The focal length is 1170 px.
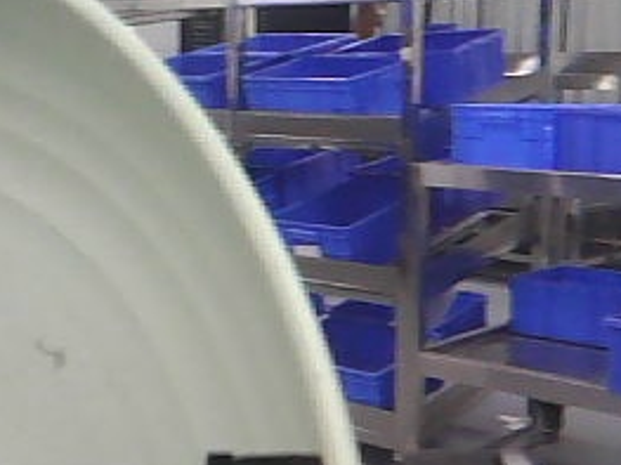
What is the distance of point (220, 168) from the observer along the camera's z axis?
120 millimetres

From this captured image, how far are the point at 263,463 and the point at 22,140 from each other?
7.0 cm

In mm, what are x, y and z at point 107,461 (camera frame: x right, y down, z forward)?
(-27, 31, 159)

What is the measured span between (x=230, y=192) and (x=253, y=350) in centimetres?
2.6

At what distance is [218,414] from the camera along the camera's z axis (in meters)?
0.15

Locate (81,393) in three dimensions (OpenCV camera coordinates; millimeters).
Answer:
(-31, 22, 161)

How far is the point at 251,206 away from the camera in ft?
0.41

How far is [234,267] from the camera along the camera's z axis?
0.453 feet

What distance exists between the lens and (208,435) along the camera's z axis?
148mm

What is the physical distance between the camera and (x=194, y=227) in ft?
0.47

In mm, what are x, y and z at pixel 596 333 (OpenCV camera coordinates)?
(660, 235, 2674)

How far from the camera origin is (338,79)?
2930 mm

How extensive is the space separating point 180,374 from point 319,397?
0.140 feet

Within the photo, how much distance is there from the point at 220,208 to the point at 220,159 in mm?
15

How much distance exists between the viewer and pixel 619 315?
255.1cm

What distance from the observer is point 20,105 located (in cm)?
15.6
